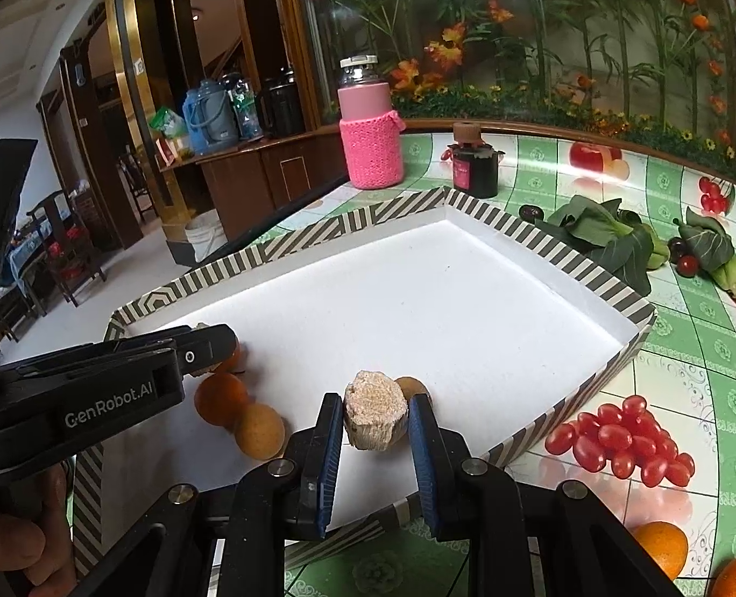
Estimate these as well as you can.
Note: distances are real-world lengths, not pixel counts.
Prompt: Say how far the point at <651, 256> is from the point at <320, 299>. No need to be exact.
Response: Somewhere around 30 cm.

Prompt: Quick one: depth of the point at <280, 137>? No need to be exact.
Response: Its depth is about 126 cm.

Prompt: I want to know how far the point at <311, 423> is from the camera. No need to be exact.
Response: Close to 16 cm.

